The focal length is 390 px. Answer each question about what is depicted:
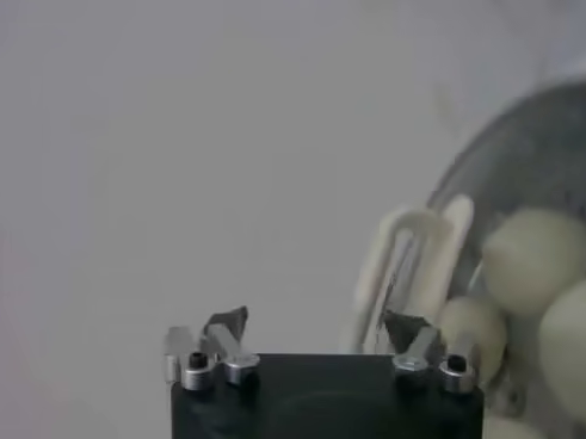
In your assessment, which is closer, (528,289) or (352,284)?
(528,289)

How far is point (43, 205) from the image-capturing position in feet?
1.756

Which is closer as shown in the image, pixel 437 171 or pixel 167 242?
pixel 167 242

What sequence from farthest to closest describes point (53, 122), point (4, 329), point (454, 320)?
point (53, 122)
point (4, 329)
point (454, 320)

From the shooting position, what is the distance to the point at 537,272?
0.834 feet

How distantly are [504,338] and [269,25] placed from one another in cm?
53.9

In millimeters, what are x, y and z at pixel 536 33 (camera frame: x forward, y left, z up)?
(662, -419, 319)

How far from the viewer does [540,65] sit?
0.654m

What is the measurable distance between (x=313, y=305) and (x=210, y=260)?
15.8 centimetres

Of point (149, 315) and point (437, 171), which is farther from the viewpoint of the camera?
point (437, 171)

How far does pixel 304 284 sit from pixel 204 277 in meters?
0.141

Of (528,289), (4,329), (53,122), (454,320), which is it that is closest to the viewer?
(528,289)

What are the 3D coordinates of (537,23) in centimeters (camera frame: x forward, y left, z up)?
(66.5, -42.4, 33.9)

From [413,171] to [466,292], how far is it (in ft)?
0.932

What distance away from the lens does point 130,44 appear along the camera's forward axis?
1.904 ft

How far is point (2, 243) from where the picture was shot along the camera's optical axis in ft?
1.711

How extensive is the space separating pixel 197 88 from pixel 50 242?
295mm

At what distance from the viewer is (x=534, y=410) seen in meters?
0.260

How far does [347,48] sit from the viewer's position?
616mm

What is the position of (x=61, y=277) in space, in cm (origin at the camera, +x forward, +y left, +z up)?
(52.3, 30.7, -7.7)

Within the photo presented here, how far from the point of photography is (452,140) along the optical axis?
611 mm

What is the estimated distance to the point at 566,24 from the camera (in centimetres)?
67.2

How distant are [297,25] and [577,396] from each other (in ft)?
1.947
